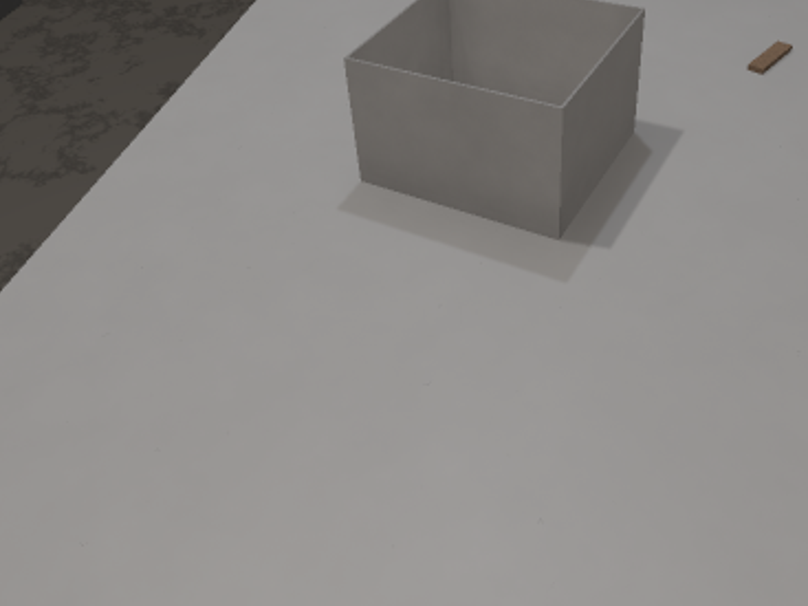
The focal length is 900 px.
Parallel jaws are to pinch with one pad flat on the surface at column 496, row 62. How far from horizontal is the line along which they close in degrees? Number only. 0
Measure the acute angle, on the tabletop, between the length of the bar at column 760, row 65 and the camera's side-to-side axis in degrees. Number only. 45
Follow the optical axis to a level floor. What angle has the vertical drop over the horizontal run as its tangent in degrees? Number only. 44
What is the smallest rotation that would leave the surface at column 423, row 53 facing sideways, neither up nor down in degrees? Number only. 0
